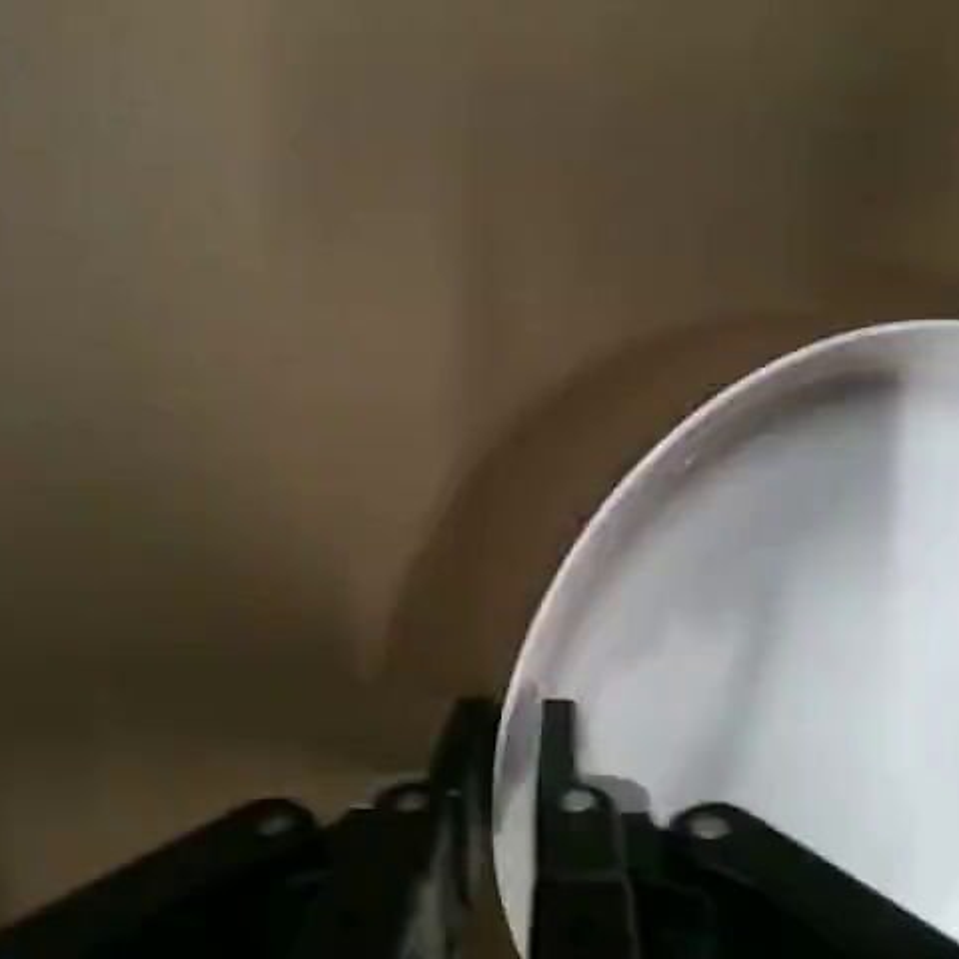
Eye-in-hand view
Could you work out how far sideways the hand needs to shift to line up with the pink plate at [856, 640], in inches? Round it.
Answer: Right by 3 in.
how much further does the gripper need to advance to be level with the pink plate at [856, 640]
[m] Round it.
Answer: 0.03 m.
